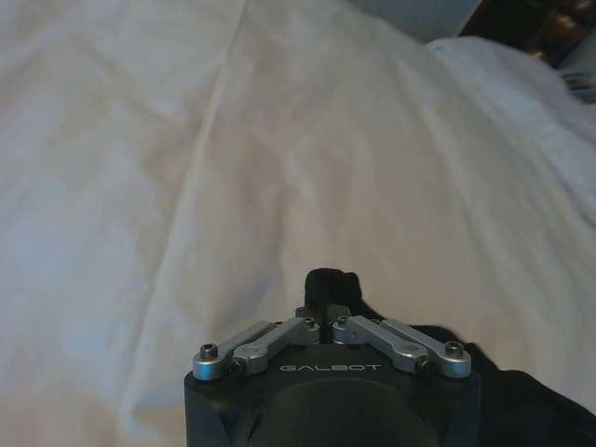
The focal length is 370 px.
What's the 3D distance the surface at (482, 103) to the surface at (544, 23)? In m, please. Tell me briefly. Estimated: 1.461 metres.
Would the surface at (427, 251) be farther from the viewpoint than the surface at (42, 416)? yes
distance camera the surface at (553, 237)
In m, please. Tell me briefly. That's 0.580 metres.
